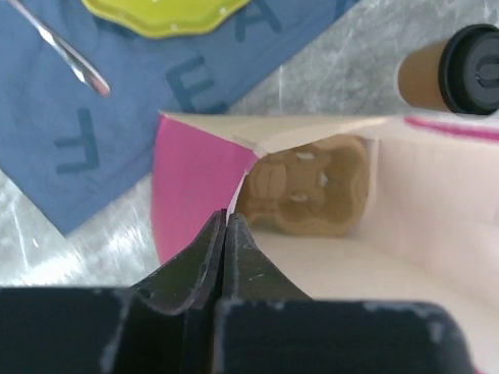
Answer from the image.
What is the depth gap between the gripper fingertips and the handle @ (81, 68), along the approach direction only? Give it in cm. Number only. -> 21.0
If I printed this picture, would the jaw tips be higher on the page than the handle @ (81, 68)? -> nope
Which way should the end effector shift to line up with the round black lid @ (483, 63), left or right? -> right
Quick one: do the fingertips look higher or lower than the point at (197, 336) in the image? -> higher
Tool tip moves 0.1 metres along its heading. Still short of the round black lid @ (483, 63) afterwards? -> yep
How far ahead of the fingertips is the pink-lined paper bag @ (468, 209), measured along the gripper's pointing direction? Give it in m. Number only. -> 0.097
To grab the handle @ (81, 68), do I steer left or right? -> left
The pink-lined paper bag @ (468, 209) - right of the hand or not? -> yep
